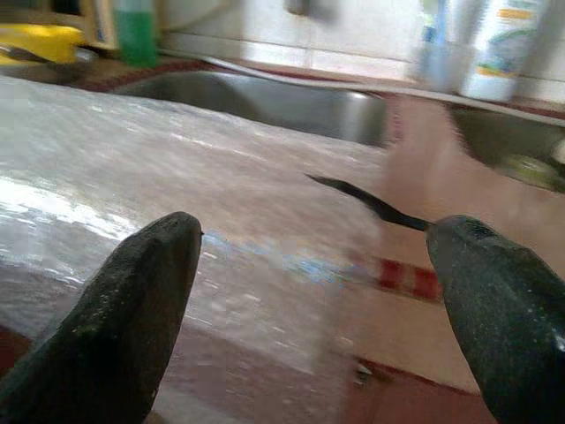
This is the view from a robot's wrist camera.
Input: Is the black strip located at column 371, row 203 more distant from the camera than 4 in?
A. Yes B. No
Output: A.
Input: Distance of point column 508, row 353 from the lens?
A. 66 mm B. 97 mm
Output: A.
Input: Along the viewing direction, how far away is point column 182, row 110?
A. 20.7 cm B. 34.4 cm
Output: B.
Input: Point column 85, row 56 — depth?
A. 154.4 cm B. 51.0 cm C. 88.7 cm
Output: B.
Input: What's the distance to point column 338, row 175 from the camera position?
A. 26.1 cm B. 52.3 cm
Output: A.
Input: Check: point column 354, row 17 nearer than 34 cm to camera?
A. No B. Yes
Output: A.
